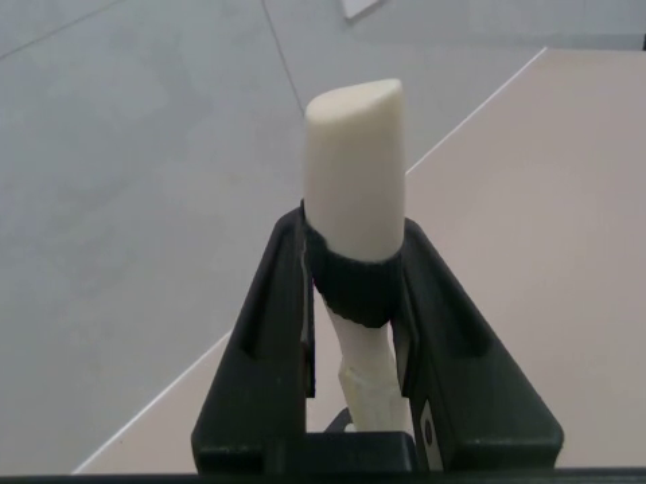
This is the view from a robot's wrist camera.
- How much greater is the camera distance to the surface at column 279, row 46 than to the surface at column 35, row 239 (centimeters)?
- Approx. 10.6 cm
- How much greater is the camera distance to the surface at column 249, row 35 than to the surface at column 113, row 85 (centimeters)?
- Approx. 7.6 cm
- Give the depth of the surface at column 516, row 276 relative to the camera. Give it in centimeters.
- Approx. 52.8 cm
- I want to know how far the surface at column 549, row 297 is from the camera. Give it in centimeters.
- Approx. 49.9 cm
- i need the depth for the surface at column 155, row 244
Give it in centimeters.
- Approx. 50.5 cm
